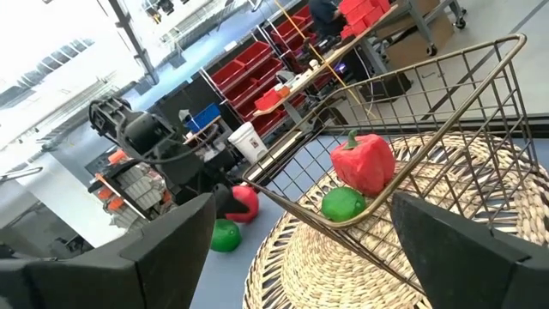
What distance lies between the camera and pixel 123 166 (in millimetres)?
2466

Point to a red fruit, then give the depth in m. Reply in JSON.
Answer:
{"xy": [362, 163], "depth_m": 0.355}

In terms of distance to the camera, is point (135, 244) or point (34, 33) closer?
point (135, 244)

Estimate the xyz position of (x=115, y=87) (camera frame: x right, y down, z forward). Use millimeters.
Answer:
(-2492, -1049, 4277)

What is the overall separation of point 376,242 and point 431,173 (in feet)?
0.373

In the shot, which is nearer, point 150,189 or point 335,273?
point 335,273

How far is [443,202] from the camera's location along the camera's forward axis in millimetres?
298

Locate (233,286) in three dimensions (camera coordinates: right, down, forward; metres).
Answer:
(-0.066, 0.205, 0.432)

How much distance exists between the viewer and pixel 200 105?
411.1 cm

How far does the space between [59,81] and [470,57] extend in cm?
465.7

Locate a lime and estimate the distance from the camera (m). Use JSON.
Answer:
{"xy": [343, 204], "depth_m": 0.337}

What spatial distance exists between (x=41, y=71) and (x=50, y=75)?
0.114m

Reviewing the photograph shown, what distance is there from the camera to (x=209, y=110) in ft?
12.980

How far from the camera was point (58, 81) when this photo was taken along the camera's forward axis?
3.528 m

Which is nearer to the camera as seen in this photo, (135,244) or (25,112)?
(135,244)

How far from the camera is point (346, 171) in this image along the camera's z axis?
1.221 feet

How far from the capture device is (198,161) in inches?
18.36

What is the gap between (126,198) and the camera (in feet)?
7.576

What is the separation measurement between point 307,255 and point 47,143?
5.257 meters
